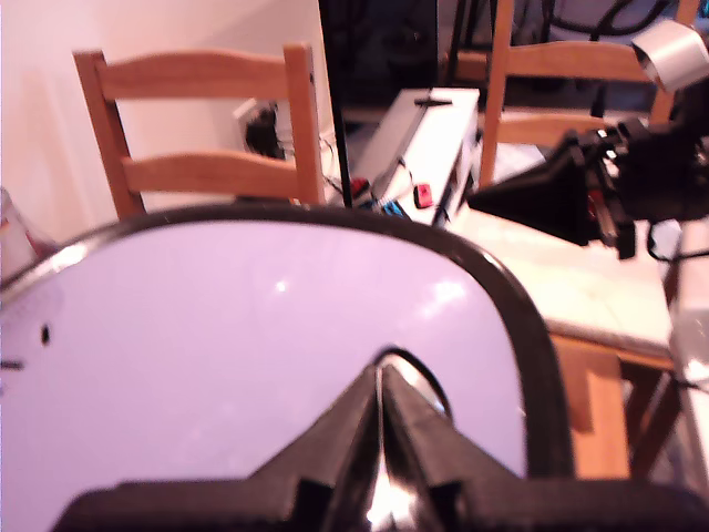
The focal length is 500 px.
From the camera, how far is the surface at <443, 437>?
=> 9.2 centimeters.
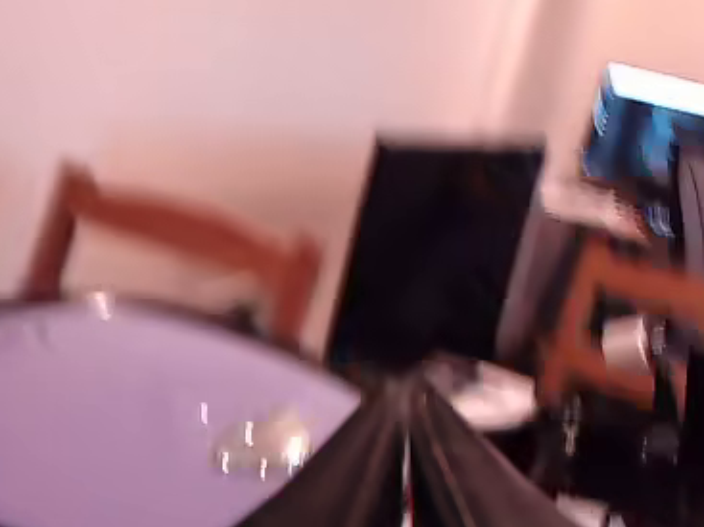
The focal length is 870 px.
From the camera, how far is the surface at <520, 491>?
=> 9.6 centimeters.
